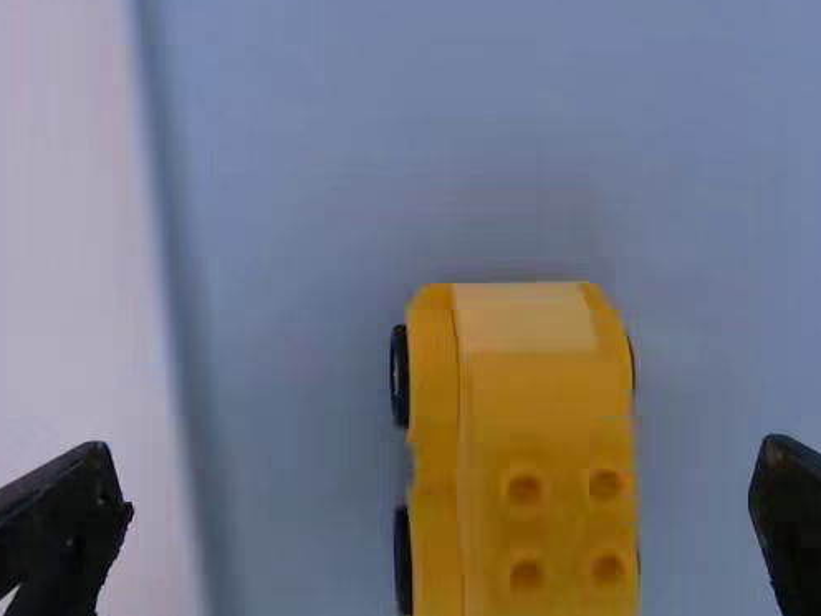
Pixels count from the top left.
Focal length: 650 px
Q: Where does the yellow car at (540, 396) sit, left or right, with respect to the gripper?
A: Right
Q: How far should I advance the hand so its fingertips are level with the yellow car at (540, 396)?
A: 1.3 inches
